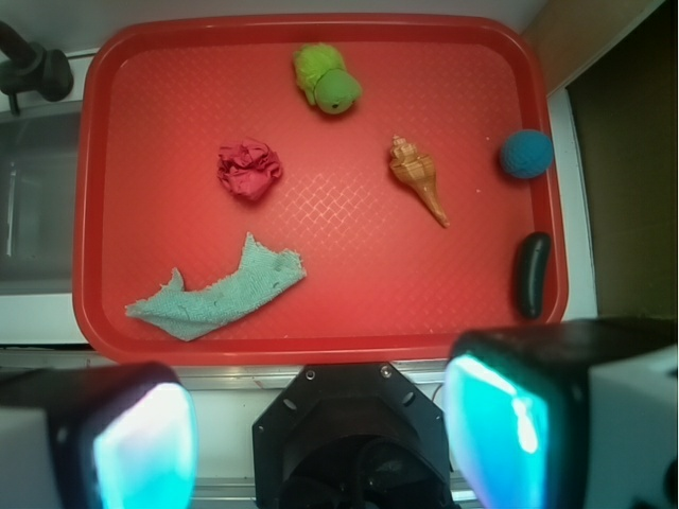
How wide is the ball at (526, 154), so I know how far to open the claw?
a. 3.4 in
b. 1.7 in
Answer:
b. 1.7 in
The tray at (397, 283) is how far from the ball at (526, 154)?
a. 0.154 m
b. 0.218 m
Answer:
a. 0.154 m
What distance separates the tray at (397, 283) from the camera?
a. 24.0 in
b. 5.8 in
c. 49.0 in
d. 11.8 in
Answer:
d. 11.8 in
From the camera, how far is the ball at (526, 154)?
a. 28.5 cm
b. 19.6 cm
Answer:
a. 28.5 cm
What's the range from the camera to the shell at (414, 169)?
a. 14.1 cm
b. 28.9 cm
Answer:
b. 28.9 cm
